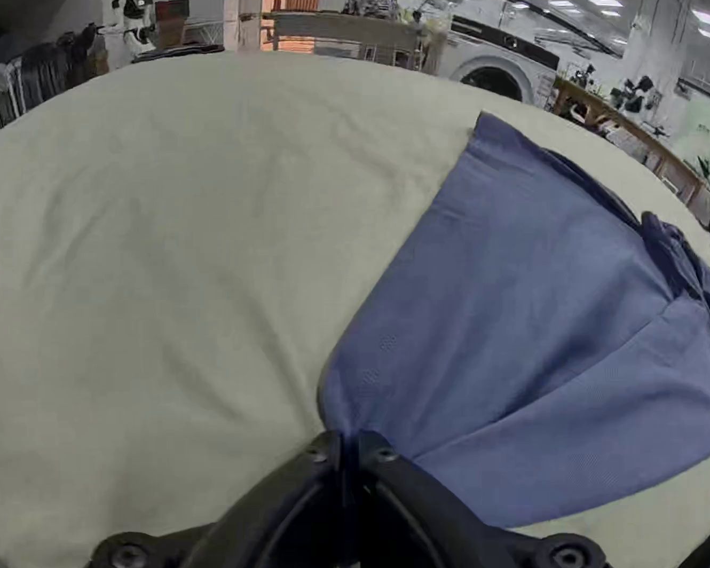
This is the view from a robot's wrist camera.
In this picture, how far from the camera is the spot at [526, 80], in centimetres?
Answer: 113.6
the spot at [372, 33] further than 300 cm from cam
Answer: No
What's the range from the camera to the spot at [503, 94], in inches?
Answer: 48.9
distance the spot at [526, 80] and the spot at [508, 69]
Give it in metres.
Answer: 0.108
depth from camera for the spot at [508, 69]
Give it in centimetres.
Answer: 112.3
